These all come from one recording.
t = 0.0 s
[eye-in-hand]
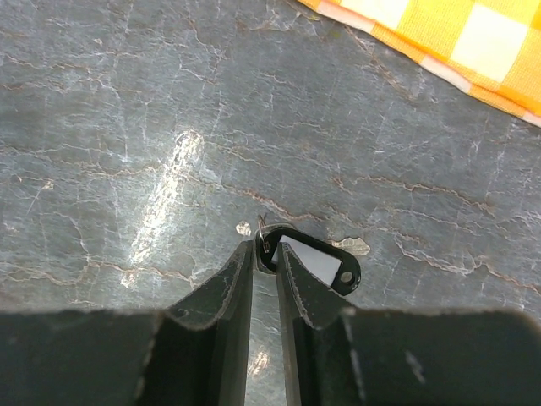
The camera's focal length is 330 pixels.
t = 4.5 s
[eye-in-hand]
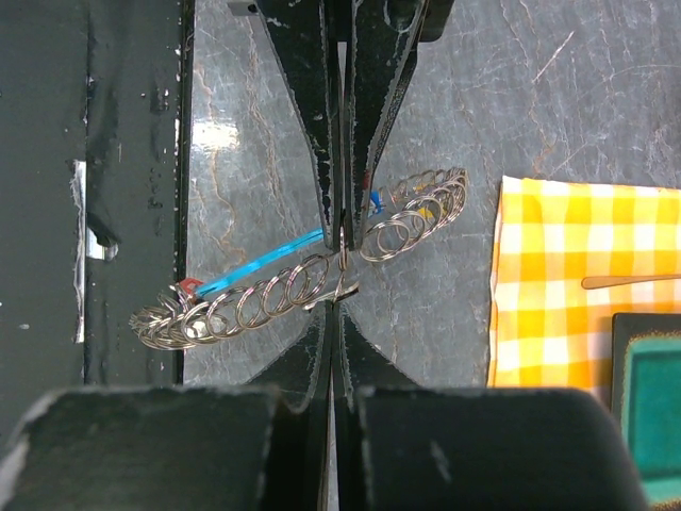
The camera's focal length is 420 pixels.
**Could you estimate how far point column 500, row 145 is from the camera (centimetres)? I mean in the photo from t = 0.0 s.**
It's about 14.7 cm away.

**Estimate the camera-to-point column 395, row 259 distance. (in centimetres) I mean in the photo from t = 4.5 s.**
About 34.3 cm from the camera.

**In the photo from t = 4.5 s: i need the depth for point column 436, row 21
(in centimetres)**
Around 14.6 cm.

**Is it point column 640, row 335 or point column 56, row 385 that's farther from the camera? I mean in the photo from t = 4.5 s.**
Point column 640, row 335 lies farther out.

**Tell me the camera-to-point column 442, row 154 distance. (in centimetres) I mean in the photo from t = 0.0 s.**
Point column 442, row 154 sits about 14.9 cm away.

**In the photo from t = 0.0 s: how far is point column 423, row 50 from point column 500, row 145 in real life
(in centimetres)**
I get 5.5 cm.

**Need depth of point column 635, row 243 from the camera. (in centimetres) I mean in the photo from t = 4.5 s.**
It's 39.4 cm away.

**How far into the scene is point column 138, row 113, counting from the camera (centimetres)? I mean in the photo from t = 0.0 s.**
It's roughly 15.6 cm from the lens.

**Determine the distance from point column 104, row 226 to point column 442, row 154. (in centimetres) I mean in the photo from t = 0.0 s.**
approx 16.2 cm

